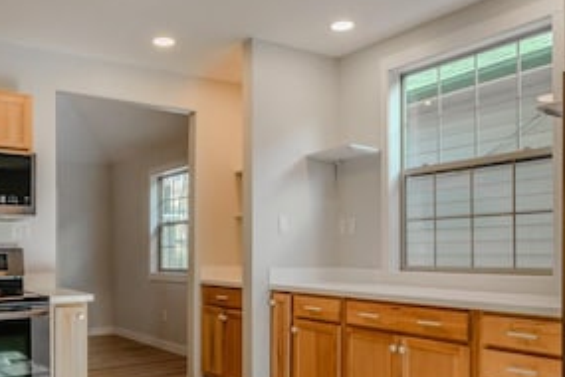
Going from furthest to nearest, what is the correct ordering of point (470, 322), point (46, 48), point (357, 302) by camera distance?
point (46, 48) > point (357, 302) > point (470, 322)

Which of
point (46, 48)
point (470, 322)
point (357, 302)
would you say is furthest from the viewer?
point (46, 48)

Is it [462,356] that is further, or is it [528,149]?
[528,149]

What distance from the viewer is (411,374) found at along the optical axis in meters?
2.84

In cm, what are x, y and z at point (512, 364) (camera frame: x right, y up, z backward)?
(98, -77, -246)

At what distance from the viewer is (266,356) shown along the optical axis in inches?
144

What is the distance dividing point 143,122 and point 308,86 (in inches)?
99.9

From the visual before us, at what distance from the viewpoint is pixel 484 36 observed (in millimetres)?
3344

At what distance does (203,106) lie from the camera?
462cm

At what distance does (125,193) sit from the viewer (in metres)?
7.01

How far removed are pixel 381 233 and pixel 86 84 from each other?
2.30 meters

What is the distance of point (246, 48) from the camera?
152 inches

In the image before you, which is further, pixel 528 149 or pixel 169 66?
pixel 169 66

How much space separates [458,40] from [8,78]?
281 cm

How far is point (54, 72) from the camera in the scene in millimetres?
3859

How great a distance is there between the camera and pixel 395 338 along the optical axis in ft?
9.62

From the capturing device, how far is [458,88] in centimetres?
360

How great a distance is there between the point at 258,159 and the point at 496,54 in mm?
1506

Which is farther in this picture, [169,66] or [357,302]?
[169,66]

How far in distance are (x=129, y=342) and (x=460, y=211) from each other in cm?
452

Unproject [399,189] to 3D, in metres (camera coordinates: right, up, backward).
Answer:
(0.74, -0.03, -3.77)

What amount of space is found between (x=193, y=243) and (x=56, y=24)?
1894 millimetres

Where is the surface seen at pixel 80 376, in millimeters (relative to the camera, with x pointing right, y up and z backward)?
(-1208, -1115, -3146)
